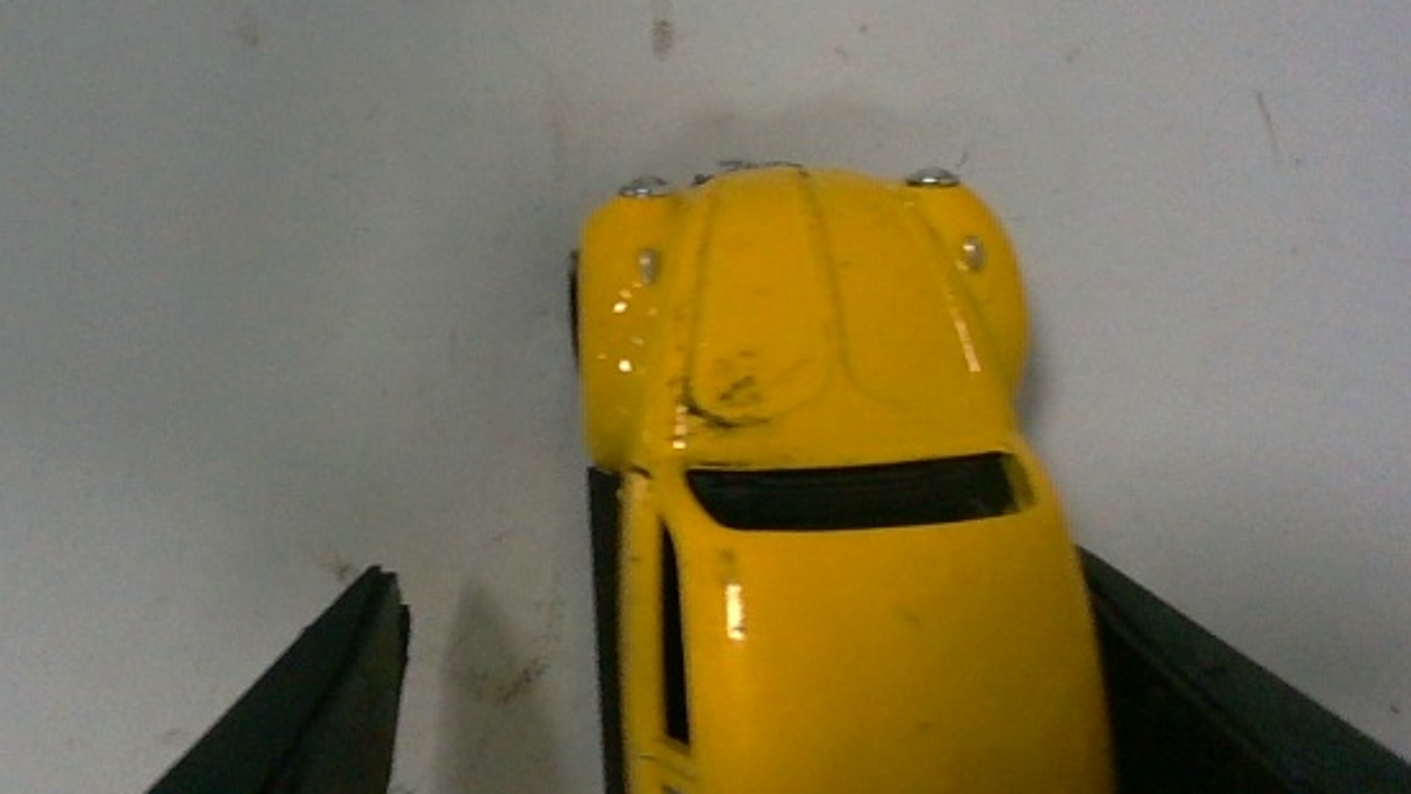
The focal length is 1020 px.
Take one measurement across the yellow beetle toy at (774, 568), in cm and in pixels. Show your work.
Physical span: about 4.7 cm
Endpoints: (595, 581), (1073, 549)
Span in the image = sqrt((1073 - 595)^2 + (581 - 549)^2) = 479 px
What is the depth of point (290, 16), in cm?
13.2
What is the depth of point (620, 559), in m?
0.100
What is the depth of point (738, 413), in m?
0.094
